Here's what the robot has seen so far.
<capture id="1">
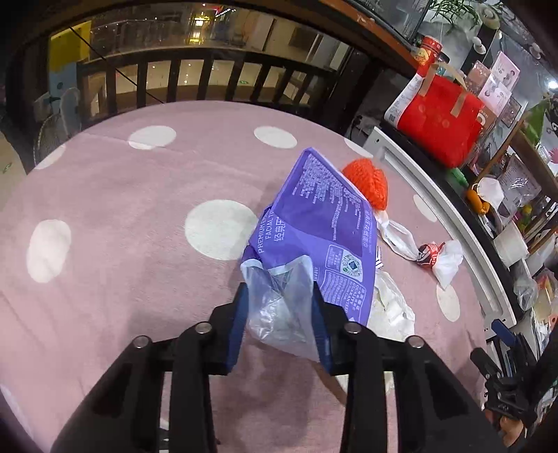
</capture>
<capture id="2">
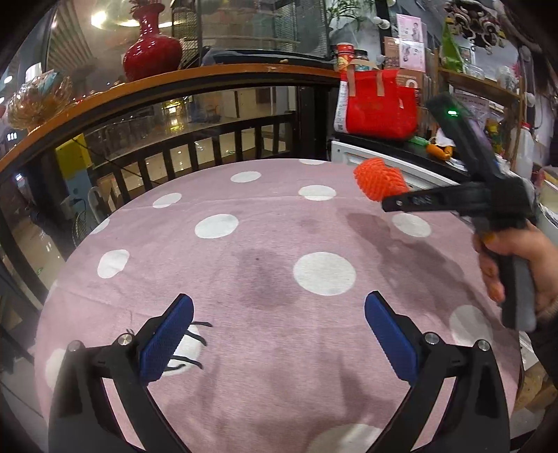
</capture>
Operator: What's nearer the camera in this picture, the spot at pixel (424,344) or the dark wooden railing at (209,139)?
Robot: The spot at pixel (424,344)
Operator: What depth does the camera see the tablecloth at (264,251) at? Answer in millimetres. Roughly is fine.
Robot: 274 mm
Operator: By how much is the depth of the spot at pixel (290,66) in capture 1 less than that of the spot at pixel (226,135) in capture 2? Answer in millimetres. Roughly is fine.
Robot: 271 mm
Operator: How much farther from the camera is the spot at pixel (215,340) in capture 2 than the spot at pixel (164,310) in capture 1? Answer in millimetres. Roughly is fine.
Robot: 43 mm
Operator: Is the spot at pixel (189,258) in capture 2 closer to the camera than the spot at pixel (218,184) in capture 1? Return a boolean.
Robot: False
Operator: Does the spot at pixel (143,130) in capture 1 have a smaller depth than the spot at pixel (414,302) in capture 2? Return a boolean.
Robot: False
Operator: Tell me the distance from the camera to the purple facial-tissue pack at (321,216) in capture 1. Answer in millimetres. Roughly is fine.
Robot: 164 mm
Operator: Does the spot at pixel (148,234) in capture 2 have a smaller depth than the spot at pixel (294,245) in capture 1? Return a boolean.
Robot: False
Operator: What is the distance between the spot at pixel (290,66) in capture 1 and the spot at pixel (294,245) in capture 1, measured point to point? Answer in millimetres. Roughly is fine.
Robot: 1082 mm
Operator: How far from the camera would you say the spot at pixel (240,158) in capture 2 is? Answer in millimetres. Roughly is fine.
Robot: 1215 mm
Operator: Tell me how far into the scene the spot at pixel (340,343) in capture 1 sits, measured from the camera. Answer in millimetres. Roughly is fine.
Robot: 72 mm
